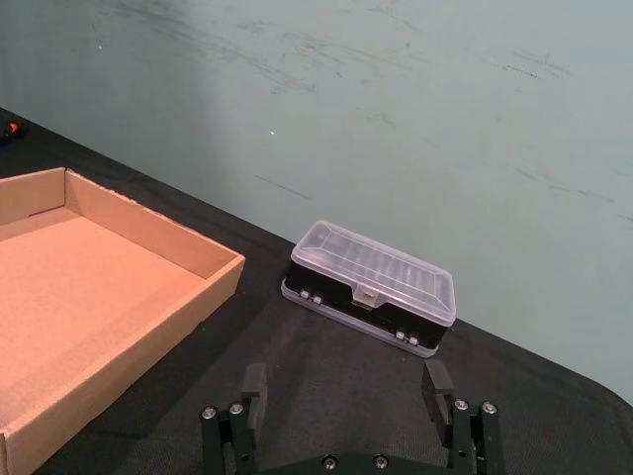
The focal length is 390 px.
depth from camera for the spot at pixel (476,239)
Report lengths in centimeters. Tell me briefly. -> In this image, the depth of the spot at pixel (476,239) is roughly 64.7 centimeters.
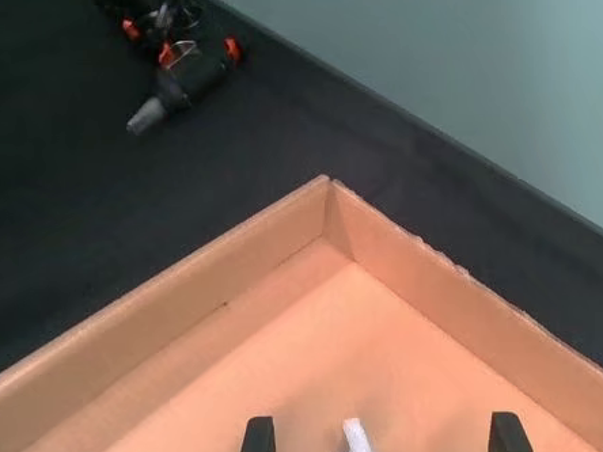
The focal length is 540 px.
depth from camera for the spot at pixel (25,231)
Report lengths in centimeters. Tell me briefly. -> In this image, the depth of the spot at pixel (25,231) is roughly 27.4 centimeters.
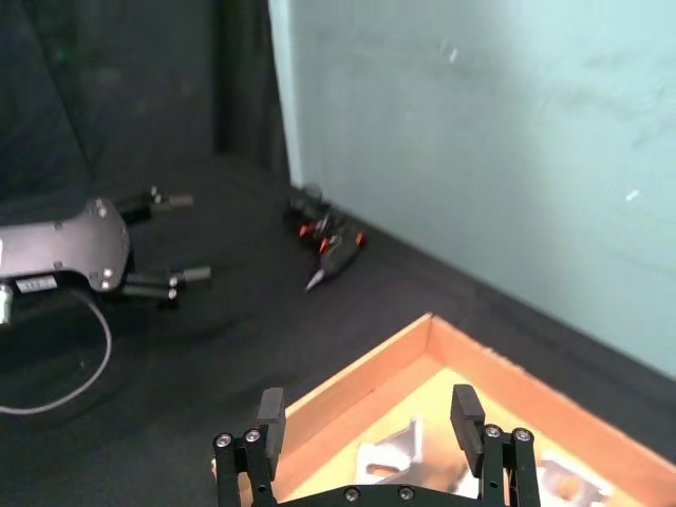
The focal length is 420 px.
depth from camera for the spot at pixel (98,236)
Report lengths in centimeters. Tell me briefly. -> In this image, the depth of the spot at pixel (98,236) is roughly 29.2 centimeters.
